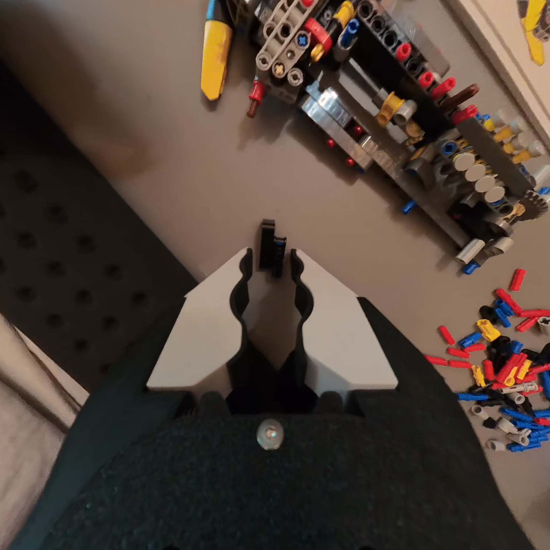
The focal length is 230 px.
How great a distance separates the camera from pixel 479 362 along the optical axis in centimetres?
17.8

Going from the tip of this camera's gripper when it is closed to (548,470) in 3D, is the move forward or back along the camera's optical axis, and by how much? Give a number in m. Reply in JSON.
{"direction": "forward", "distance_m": 0.045}

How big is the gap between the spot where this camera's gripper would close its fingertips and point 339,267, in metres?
0.048

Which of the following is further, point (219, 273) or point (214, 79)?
point (214, 79)

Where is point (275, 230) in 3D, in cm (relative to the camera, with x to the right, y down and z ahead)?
(0.0, -3.0, 15.5)

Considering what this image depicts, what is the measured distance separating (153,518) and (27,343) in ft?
0.630

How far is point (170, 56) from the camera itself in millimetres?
135

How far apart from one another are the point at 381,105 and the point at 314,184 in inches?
2.20

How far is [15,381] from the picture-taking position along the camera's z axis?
0.501 feet

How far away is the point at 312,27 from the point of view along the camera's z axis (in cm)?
10.7

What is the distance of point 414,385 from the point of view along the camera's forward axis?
0.063 m

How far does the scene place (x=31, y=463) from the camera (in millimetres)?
133

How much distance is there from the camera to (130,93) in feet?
0.450

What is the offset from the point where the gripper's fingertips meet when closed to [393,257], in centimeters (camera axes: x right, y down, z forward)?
(8.4, 0.3, 1.0)

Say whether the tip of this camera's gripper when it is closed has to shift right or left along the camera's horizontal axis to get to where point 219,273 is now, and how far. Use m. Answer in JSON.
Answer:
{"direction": "left", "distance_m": 0.025}

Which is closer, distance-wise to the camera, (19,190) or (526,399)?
(19,190)

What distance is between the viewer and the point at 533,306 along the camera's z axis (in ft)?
0.564

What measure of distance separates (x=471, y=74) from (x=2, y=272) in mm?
304

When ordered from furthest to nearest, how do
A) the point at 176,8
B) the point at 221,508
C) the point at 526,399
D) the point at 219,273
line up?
the point at 526,399
the point at 176,8
the point at 219,273
the point at 221,508

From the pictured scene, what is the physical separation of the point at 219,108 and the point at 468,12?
0.504 feet

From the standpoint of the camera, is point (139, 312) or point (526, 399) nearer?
point (139, 312)

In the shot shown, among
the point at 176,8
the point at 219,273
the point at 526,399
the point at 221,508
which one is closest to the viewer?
the point at 221,508

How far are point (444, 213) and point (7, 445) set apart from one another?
293 millimetres

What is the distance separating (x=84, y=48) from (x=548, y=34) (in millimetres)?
271

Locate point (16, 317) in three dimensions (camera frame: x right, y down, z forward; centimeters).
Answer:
(-15.4, 2.5, 13.7)

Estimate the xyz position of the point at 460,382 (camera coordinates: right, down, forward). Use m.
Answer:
(0.145, 0.084, 0.180)

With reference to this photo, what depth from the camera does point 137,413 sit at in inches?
2.24
